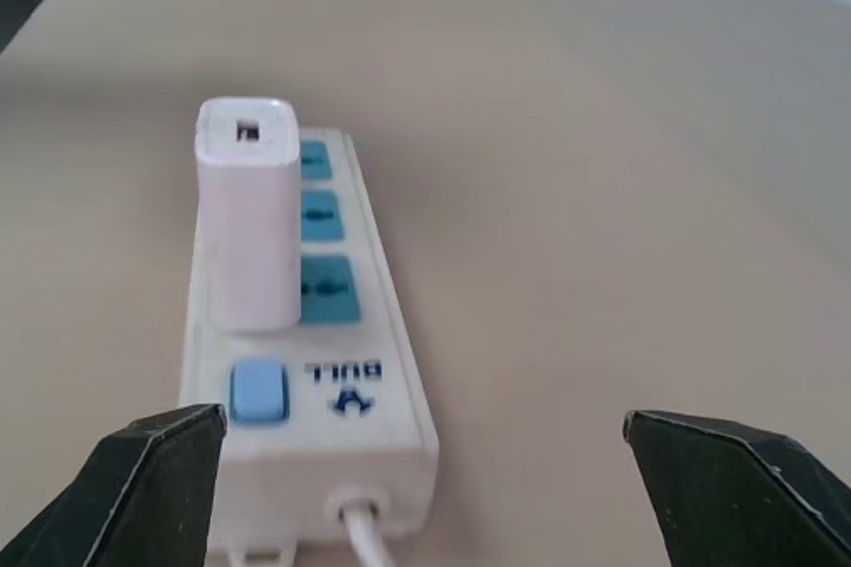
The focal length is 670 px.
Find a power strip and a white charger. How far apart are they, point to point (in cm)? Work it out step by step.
Power strip: at (332, 426), depth ≈ 15.3 cm
White charger: at (244, 135), depth ≈ 15.3 cm
Offset in the image plane ≈ 7.0 cm
Depth offset = 15.3 − 15.3 = 0.0 cm
Distance = √(offset in the image plane² + depth offset²) = √(7.0² + 0.0²) = 7.0 cm
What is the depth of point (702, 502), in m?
0.083
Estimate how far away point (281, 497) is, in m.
0.152
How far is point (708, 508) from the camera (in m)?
0.082
